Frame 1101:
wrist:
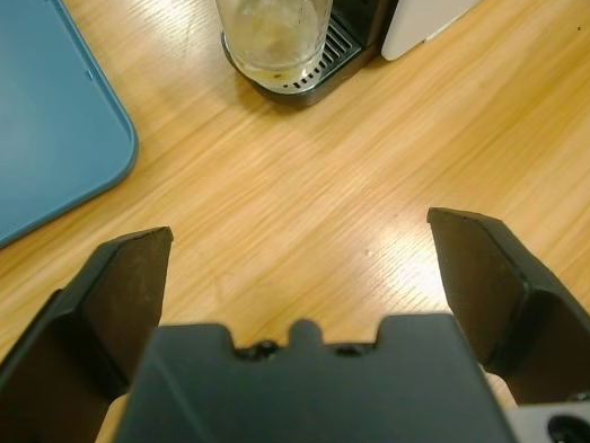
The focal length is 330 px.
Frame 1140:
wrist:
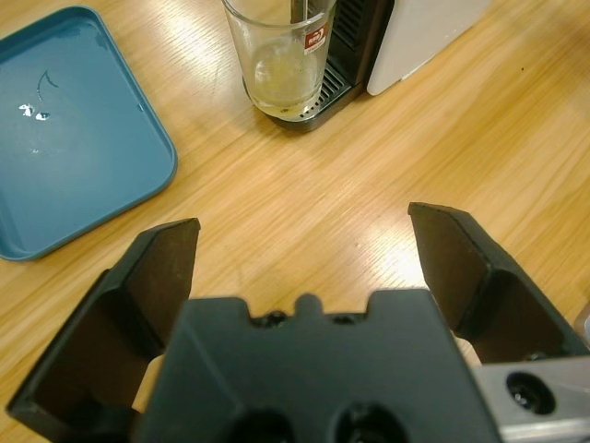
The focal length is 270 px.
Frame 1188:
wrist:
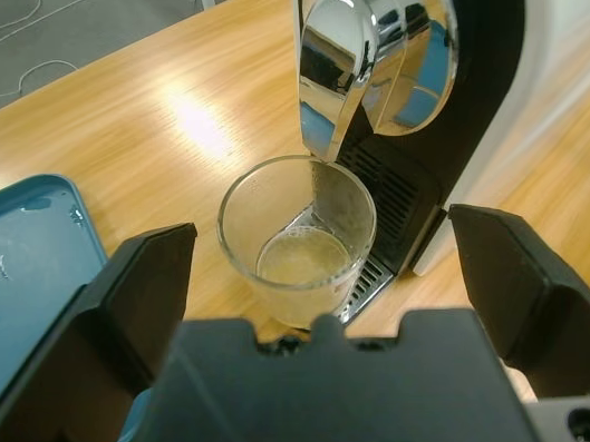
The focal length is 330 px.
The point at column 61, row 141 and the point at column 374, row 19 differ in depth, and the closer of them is the point at column 374, row 19.
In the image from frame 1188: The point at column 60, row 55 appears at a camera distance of 67 inches.
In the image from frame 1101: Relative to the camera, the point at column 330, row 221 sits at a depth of 9 inches.
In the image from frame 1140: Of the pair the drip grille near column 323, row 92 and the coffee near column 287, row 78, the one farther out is the drip grille.
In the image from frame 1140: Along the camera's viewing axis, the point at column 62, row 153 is 10 inches out.
